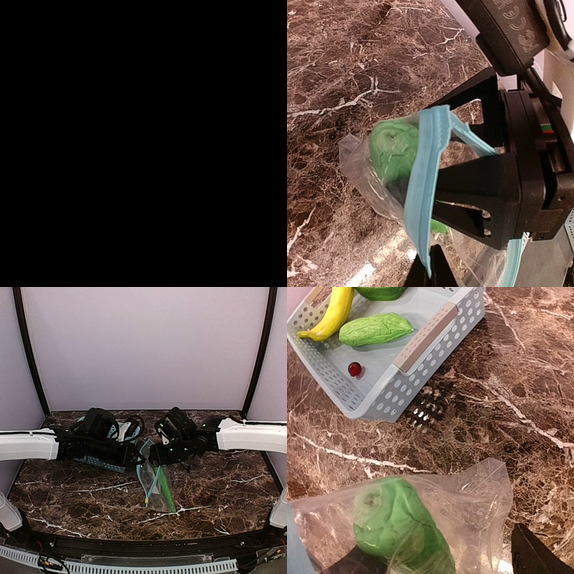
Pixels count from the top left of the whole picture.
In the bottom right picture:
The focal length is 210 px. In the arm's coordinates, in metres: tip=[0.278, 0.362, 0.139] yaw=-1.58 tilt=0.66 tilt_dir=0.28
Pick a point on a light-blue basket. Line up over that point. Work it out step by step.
Light-blue basket: pixel (426, 338)
Spot straight below the gripper: (476, 499)
Error right in the picture ≈ -0.031 m
Error up in the picture ≈ 0.145 m
Picture right, in the arm's axes = (cos(yaw), sin(yaw)) = (cos(-1.58), sin(-1.58)) = (-0.009, -1.000)
Picture up, in the arm's axes = (-sin(yaw), cos(yaw)) = (1.000, -0.009)
Move = error right × picture right + error up × picture up = -0.031 × (-0.009, -1.000) + 0.145 × (1.000, -0.009) = (0.145, 0.030) m
New position = tip + move = (0.278, 0.362) + (0.145, 0.030) = (0.423, 0.392) m
Length of the move = √(0.145² + 0.030²) = 0.148 m
Already lined up (within 0.02 m)? 0.148 ≥ 0.02, so no
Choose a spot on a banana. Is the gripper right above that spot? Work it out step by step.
Banana: pixel (330, 311)
Spot straight below the gripper: (476, 499)
Error right in the picture ≈ -0.209 m
Error up in the picture ≈ 0.266 m
Picture right, in the arm's axes = (cos(yaw), sin(yaw)) = (cos(-1.58), sin(-1.58)) = (-0.009, -1.000)
Picture up, in the arm's axes = (-sin(yaw), cos(yaw)) = (1.000, -0.009)
Move = error right × picture right + error up × picture up = -0.209 × (-0.009, -1.000) + 0.266 × (1.000, -0.009) = (0.268, 0.207) m
New position = tip + move = (0.278, 0.362) + (0.268, 0.207) = (0.546, 0.569) m
Length of the move = √(0.268² + 0.207²) = 0.339 m
Lined up (within 0.02 m)? 0.339 ≥ 0.02, so no
